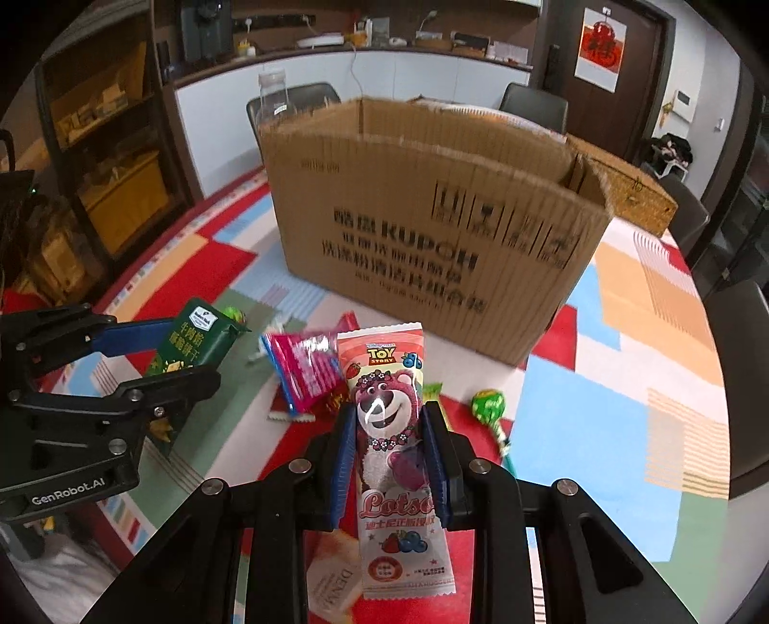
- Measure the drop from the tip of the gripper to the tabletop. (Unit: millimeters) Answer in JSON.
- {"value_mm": 76}
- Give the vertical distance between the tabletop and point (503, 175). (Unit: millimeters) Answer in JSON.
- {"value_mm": 149}
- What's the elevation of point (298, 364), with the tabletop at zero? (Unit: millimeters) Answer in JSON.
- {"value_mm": 36}
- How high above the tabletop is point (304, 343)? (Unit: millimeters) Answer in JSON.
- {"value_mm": 38}
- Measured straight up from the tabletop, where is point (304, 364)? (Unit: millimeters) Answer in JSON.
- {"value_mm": 34}
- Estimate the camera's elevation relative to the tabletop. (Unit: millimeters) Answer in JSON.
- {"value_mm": 203}
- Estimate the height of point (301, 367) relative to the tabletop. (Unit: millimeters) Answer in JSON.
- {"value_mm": 34}
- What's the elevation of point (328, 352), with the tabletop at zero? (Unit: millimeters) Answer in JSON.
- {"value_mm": 32}
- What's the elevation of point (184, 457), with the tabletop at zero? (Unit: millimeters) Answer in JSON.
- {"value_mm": 0}
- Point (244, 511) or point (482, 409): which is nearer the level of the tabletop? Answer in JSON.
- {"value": "point (482, 409)"}
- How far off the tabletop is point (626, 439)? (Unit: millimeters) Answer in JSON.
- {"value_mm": 0}
